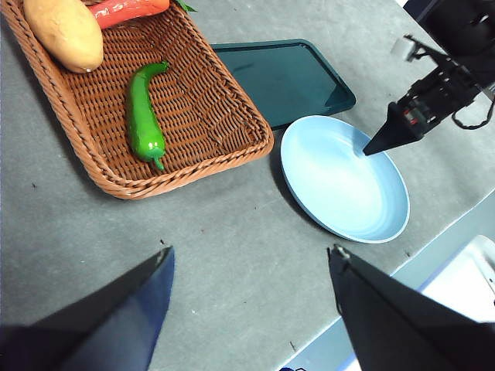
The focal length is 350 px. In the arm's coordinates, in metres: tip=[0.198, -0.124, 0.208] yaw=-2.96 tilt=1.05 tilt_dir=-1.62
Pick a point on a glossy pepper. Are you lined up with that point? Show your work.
Glossy pepper: pixel (145, 133)
Where the gripper would land if lowered straight down: (160, 360)
Offset right in the image: about -0.053 m
Offset up in the image: about 0.187 m
Image right, in the arm's axes = (cos(yaw), sin(yaw)) = (cos(-2.96), sin(-2.96)) = (-0.984, -0.181)
Image up, in the arm's axes = (-sin(yaw), cos(yaw)) = (0.181, -0.984)
Move = offset right * image right + offset up * image up = -0.053 * (-0.984, -0.181) + 0.187 * (0.181, -0.984) = (0.086, -0.174) m
Goal = tip + move = (0.198, -0.124) + (0.086, -0.174) = (0.284, -0.298) m
Distance to move = sqrt(0.086^2 + (-0.174)^2) = 0.194 m
Lined up (within 0.02 m)? 0.194 >= 0.02, so no
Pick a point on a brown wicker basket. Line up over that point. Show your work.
Brown wicker basket: pixel (215, 131)
Where the gripper would land if lowered straight down: (160, 360)
Offset right in the image: about 0.021 m
Offset up in the image: about 0.243 m
Image right, in the arm's axes = (cos(yaw), sin(yaw)) = (cos(-2.96), sin(-2.96)) = (-0.984, -0.181)
Image up, in the arm's axes = (-sin(yaw), cos(yaw)) = (0.181, -0.984)
Move = offset right * image right + offset up * image up = 0.021 * (-0.984, -0.181) + 0.243 * (0.181, -0.984) = (0.023, -0.243) m
Goal = tip + move = (0.198, -0.124) + (0.023, -0.243) = (0.221, -0.367) m
Distance to move = sqrt(0.023^2 + (-0.243)^2) = 0.244 m
Lined up before the move (within 0.02 m)? 0.244 >= 0.02, so no
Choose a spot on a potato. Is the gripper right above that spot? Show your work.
Potato: pixel (64, 25)
Where the gripper would land if lowered straight down: (160, 360)
Offset right in the image: about -0.147 m
Offset up in the image: about 0.266 m
Image right, in the arm's axes = (cos(yaw), sin(yaw)) = (cos(-2.96), sin(-2.96)) = (-0.984, -0.181)
Image up, in the arm's axes = (-sin(yaw), cos(yaw)) = (0.181, -0.984)
Move = offset right * image right + offset up * image up = -0.147 * (-0.984, -0.181) + 0.266 * (0.181, -0.984) = (0.193, -0.235) m
Goal = tip + move = (0.198, -0.124) + (0.193, -0.235) = (0.391, -0.359) m
Distance to move = sqrt(0.193^2 + (-0.235)^2) = 0.304 m
Lined up (within 0.02 m)? 0.304 >= 0.02, so no
